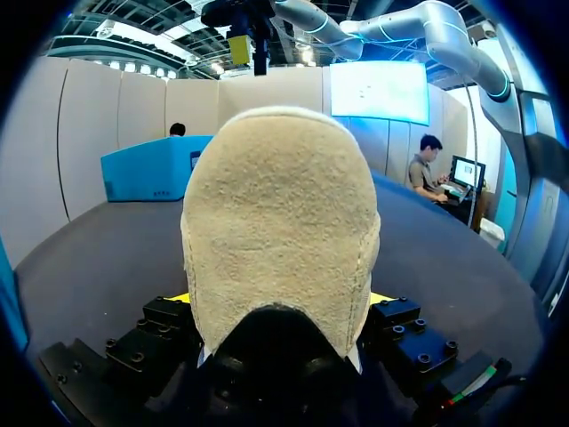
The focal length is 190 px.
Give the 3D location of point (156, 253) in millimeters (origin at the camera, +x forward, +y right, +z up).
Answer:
(189, -153, -43)

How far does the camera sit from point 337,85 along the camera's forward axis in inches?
63.28

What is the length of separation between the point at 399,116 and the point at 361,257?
1901 mm

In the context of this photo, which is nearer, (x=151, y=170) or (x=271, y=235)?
(x=271, y=235)

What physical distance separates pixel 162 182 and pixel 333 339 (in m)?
0.429

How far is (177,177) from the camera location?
1.187 ft

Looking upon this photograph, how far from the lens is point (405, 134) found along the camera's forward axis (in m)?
1.668

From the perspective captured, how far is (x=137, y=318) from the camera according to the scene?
3.98 inches

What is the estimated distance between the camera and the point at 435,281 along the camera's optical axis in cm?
14.2

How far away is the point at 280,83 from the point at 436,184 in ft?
7.667

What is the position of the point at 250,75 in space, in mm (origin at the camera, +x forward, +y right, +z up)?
(2025, -450, 1975)

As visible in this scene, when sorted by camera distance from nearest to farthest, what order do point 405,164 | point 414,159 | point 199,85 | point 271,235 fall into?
point 271,235, point 414,159, point 405,164, point 199,85

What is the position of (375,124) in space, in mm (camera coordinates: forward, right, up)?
(1776, 1062, 1065)

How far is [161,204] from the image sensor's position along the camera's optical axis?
354mm

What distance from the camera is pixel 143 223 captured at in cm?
26.1

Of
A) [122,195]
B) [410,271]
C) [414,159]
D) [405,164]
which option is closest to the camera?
[410,271]

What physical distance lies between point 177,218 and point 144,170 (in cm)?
18.8

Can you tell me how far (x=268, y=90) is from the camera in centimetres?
204.3

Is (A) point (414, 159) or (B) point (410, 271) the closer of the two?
(B) point (410, 271)

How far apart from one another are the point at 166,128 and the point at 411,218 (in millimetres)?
2734

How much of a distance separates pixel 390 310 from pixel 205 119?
9.552 ft

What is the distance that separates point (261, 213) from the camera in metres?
0.052
